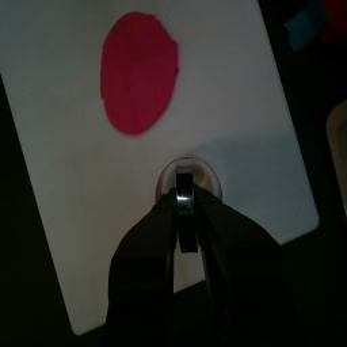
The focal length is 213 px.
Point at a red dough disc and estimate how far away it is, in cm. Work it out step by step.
Pixel: (141, 71)
Endpoints: (100, 74), (177, 74)
Size in pixels = 177 - 100 = 77 px
Physical size ~ 7.8 cm
Depth = focal length * physical size / size in pixels = 213 * 7.8 / 77 = 21.6 cm
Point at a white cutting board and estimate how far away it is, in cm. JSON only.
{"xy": [230, 95], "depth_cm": 21.3}
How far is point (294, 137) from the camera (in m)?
0.208
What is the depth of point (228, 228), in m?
0.088
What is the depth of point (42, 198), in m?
0.225
